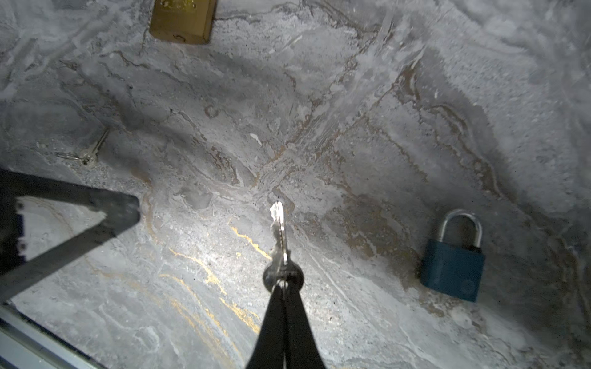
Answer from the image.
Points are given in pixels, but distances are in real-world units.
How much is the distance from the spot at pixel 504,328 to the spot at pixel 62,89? 0.455 meters
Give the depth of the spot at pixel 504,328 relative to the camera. 0.161 meters
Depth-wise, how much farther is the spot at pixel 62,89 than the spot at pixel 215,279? 0.029 meters
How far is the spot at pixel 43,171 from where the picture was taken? 0.213 meters
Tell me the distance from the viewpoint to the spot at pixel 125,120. 0.207 meters
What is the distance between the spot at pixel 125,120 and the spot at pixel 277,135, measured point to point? 0.154 meters
